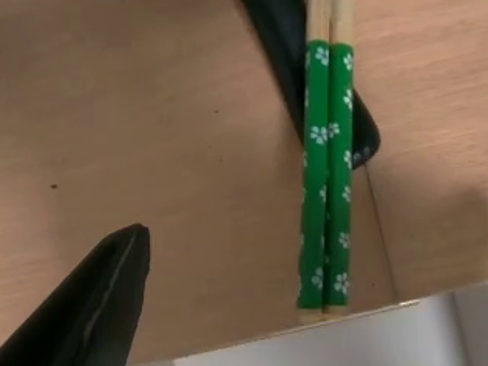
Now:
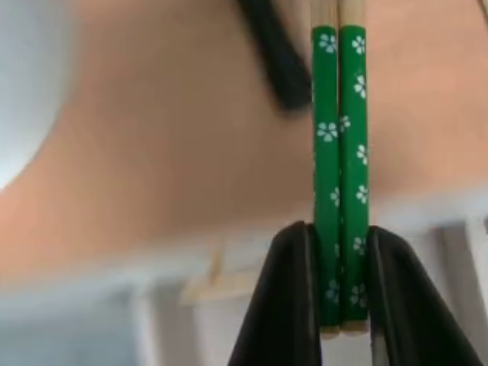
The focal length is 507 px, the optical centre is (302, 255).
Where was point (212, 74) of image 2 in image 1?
[190, 112]
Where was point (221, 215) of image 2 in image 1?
[221, 333]
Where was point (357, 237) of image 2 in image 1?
on the gripper
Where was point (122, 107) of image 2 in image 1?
[52, 165]
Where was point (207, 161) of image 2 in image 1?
[193, 249]
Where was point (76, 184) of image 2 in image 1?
out of view
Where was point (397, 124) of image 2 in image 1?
[479, 186]
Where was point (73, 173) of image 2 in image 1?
out of view
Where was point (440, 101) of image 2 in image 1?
out of view
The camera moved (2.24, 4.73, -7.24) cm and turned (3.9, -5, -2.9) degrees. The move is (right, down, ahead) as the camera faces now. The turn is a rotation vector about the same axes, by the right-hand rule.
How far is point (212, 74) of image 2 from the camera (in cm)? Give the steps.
Match in image 1: (190, 112)
Lens distortion: small
Corrected for the turn = (190, 112) rotated by (-3.9, 5, 2.9) degrees = (243, 146)
Parallax in y = 146 - 74 = 72 px
Pixels from centre = 146 - 255 = -109 px
Depth = (focal length * move down - pixels from centre * move ahead) / parallax = (507 * 4.73 - (-109) * (-7.24)) / 72 = (2398.11 - 789.16) / 72 = 1608.95 / 72 = 22.3 cm
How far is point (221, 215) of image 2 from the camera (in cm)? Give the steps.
Match in image 1: (221, 333)
Lens distortion: small
Corrected for the turn = (221, 333) rotated by (-3.9, 5, 2.9) degrees = (260, 365)
Parallax in y = 365 - 215 = 150 px
Pixels from centre = 365 - 255 = 110 px
Depth = (focal length * move down - pixels from centre * move ahead) / parallax = (507 * 4.73 - 110 * (-7.24)) / 150 = (2398.11 - (-796.4)) / 150 = 3194.51 / 150 = 21.3 cm
